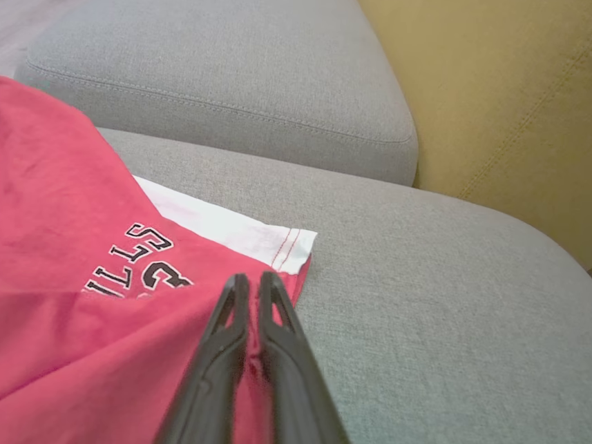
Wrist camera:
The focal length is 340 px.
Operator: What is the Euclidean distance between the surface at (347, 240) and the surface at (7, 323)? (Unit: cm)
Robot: 20 cm
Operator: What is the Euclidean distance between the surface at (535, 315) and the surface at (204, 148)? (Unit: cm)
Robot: 29 cm
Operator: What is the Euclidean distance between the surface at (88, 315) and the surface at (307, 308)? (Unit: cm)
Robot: 11 cm
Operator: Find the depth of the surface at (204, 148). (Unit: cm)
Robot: 31 cm
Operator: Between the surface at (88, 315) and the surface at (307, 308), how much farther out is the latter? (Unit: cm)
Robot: 8 cm
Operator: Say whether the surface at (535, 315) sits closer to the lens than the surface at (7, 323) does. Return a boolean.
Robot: false
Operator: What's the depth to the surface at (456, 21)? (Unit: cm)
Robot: 54 cm
